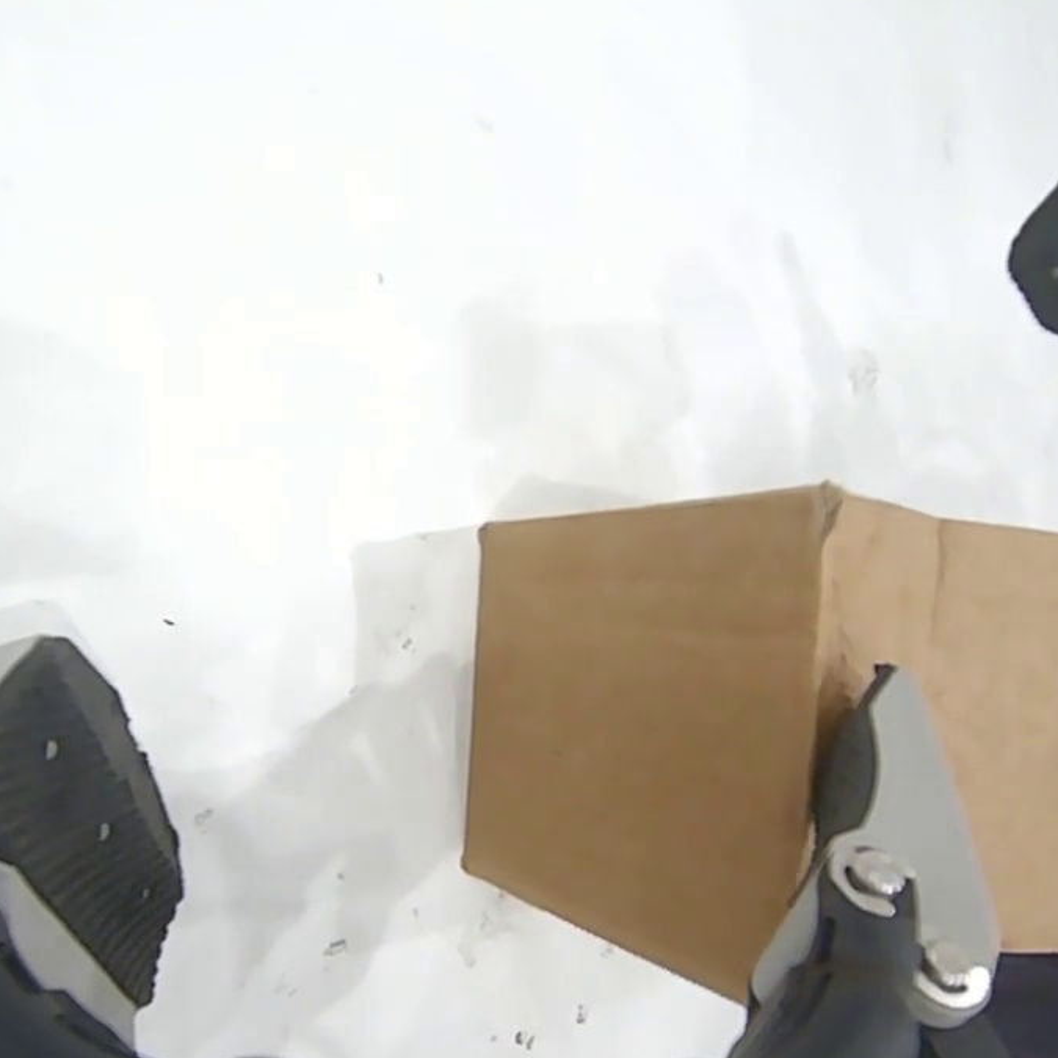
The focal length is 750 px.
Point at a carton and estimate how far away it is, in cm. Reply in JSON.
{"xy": [638, 732], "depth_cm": 13.3}
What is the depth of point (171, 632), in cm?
13.0
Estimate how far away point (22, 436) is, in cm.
11.3
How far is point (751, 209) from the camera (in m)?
0.23
